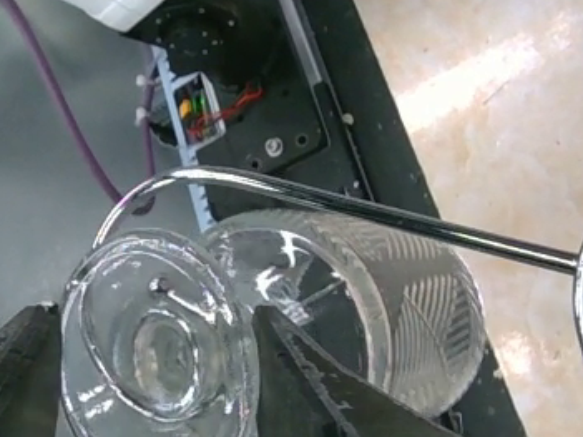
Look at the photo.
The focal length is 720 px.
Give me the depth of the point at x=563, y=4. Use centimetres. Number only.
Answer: 46.1
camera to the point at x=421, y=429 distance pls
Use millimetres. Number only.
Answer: 89
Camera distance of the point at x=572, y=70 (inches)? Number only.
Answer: 17.8
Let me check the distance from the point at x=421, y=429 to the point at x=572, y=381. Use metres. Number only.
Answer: 0.369
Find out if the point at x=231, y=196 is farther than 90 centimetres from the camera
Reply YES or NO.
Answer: NO
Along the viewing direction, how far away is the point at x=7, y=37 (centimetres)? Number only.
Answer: 70.3
